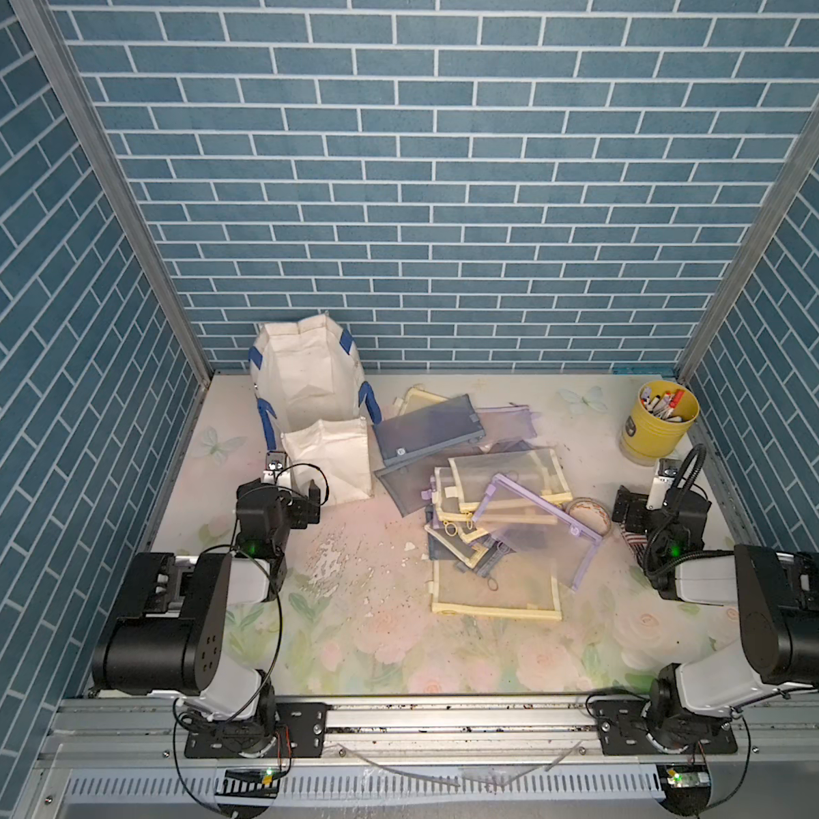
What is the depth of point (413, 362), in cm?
125.6
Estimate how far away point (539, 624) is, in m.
0.858
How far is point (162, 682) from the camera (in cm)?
44.2
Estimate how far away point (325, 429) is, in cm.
85.5
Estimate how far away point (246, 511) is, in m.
0.713
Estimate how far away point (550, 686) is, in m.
0.798
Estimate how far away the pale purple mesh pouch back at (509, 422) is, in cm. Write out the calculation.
Edges: (480, 425), (538, 419)
True size ≈ 13.2 cm
Size in the image = sqrt((538 - 480)^2 + (425 - 419)^2) = 58 px
Focal length ≈ 500 px
Distance = focal length * true size / size in the image = 500 * 13.2 / 58 = 113.8 cm
